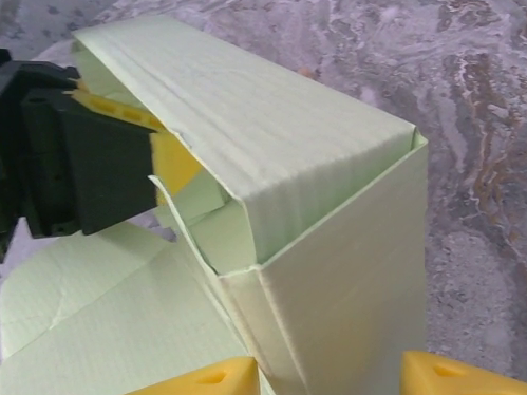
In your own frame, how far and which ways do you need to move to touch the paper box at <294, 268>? Left by 6 millimetres / up by 33 millimetres / back by 9 millimetres.
